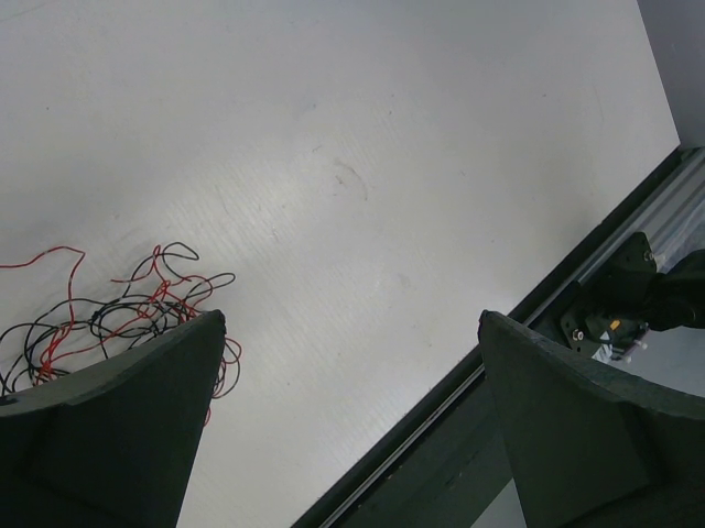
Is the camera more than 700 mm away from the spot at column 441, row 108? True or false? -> False.
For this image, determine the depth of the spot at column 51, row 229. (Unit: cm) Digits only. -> 29.8
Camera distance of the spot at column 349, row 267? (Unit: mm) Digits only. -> 402
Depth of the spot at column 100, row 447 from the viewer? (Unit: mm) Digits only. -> 78
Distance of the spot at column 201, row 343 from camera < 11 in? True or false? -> True.
